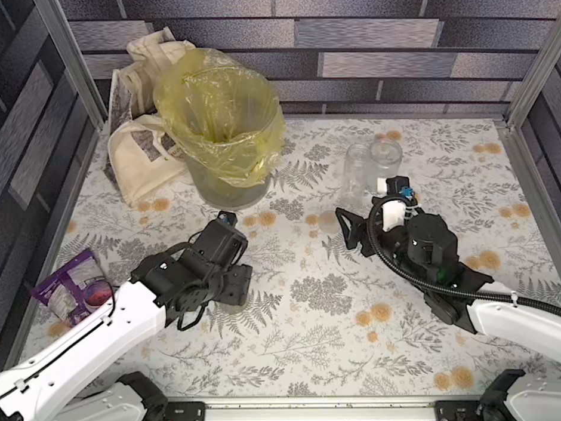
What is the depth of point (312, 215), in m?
1.02
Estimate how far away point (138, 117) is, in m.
0.99
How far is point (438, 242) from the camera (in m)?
0.62
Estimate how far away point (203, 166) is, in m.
0.86
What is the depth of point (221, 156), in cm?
82.4
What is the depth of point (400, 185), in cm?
70.7
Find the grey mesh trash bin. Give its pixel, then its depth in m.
(213, 190), 1.031 m
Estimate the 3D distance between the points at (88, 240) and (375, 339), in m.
0.66
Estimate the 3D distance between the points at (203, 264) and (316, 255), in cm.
41.1
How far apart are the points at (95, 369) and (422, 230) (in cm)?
45.7
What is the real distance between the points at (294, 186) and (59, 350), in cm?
69.4
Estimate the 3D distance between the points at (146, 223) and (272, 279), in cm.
33.1
